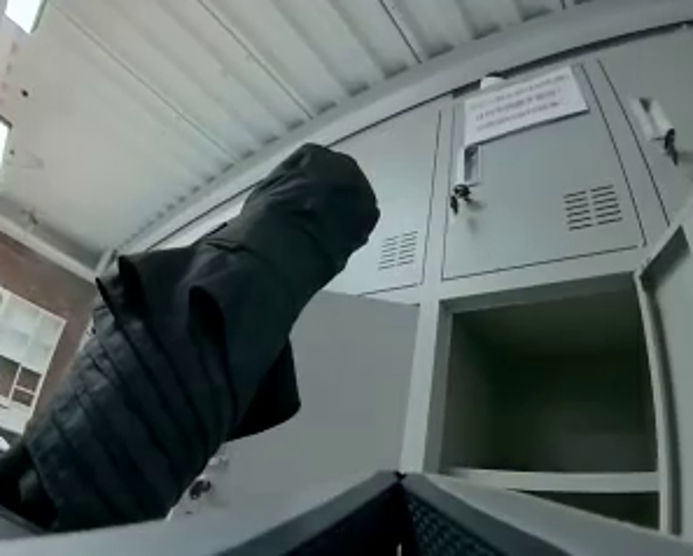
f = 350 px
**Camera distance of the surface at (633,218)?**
12.7 in.

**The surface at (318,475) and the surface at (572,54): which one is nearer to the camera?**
The surface at (318,475).

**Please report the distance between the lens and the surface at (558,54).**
45.2 in.

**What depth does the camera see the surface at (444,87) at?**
56.4 in.

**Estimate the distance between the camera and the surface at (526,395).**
25.7 in.

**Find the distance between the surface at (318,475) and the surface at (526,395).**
19.7 in.

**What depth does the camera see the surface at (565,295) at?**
14.1 in.

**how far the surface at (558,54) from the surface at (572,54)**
2.3 in.

